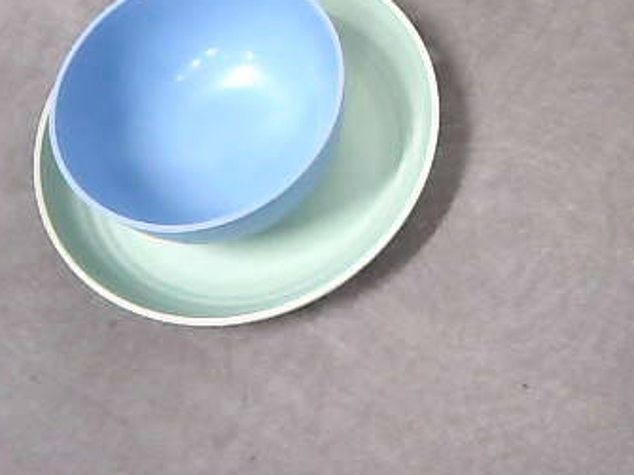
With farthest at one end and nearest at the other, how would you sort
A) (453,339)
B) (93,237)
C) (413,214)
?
(93,237) > (413,214) > (453,339)

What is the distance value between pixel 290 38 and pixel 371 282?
0.406 ft

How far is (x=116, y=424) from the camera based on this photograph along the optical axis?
396 millimetres

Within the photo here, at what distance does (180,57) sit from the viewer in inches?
17.24

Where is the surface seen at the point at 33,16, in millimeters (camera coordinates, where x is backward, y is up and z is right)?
(-511, 125, -161)

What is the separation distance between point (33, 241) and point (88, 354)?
7.3cm

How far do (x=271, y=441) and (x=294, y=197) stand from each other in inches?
4.31

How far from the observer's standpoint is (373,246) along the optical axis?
37.8 centimetres

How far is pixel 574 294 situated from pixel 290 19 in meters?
0.183

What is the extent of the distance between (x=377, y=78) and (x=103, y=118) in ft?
0.435

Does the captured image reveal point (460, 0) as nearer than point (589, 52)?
No

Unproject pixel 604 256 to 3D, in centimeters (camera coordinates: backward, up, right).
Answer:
(-37.8, -0.8, 12.9)

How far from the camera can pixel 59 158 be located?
0.394m

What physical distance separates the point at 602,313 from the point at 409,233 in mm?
96

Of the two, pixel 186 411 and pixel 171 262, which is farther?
pixel 171 262

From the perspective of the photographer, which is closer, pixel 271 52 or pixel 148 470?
pixel 148 470

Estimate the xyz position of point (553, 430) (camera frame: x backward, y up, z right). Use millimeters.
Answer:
(-352, -82, 100)

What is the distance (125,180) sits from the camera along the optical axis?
416 mm

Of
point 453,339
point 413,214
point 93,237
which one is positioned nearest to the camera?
point 453,339

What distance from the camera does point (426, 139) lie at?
400 millimetres

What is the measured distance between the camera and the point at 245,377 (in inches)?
15.44

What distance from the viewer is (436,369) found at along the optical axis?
0.373 meters

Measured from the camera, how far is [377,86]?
424 mm
